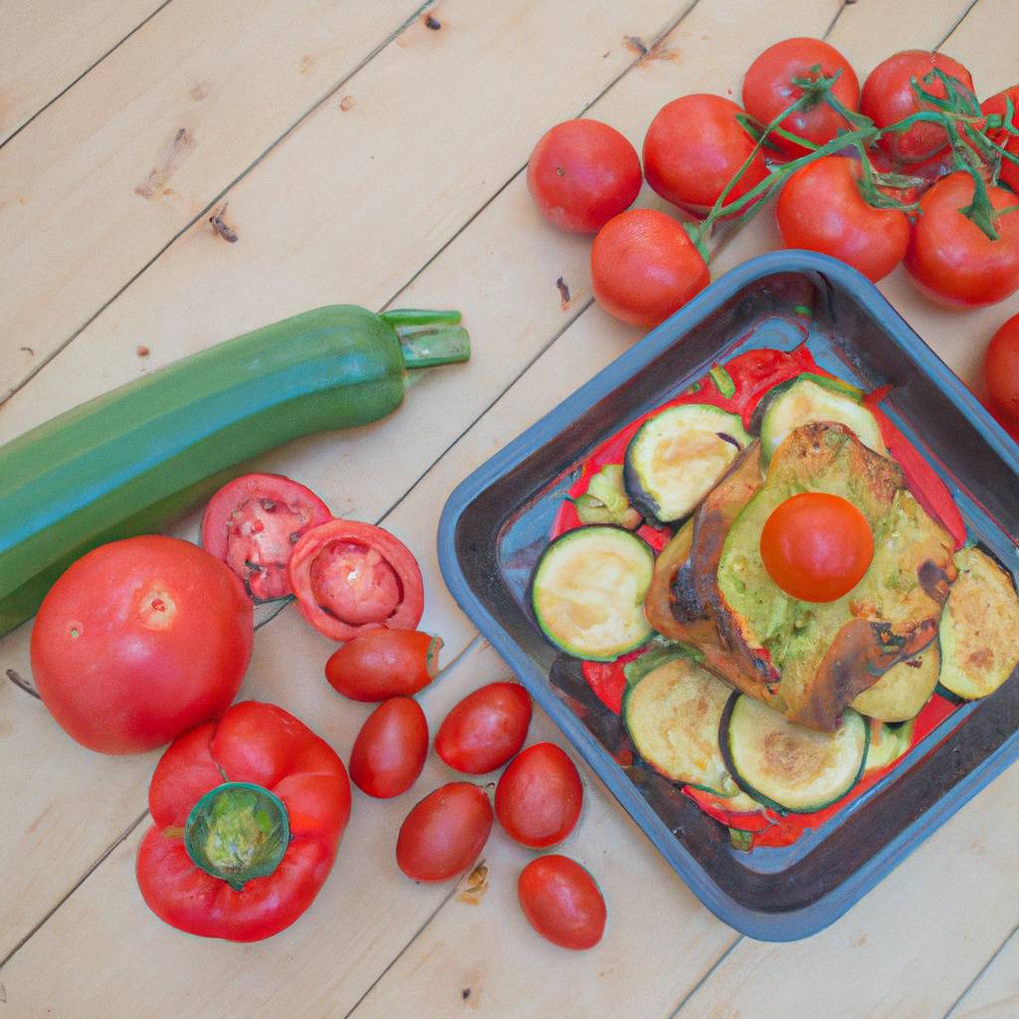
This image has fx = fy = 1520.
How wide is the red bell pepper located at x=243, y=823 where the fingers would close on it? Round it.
Approximately 8 centimeters.
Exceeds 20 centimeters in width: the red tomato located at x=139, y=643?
No.
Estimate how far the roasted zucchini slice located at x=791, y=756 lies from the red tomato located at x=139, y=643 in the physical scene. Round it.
Approximately 23 centimeters.
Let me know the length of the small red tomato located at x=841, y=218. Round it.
Approximately 5 centimeters.
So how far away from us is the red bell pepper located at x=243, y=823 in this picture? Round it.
Approximately 50 centimeters.
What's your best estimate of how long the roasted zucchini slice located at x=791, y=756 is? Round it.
Approximately 5 centimeters.
